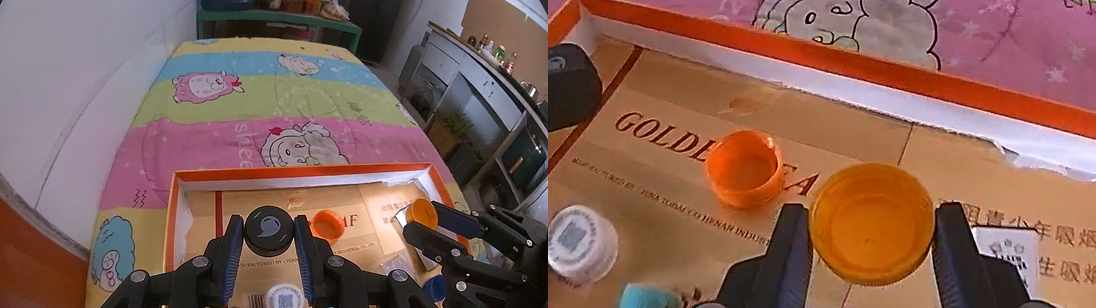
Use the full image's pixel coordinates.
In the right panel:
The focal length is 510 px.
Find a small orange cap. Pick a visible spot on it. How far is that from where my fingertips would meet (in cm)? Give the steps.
Where the fingertips would meet: pixel (878, 227), depth ≈ 12.9 cm
Small orange cap: pixel (744, 167), depth ≈ 19.8 cm
Forward = object depth − fingertip depth = 19.8 − 12.9 = 6.9 cm
Right of the fingertips ≈ -5.3 cm
Down from the fingertips ≈ -0.4 cm
Distance = √(forward² + right² + down²) = √(6.9² + (-5.3)² + (-0.4)²) = 8.7 cm
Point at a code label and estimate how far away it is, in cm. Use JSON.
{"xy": [580, 242], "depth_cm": 16.2}
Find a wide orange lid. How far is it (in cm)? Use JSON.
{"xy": [874, 222], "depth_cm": 11.8}
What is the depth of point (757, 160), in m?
0.20
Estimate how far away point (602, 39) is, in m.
0.25
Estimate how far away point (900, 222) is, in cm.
11.7
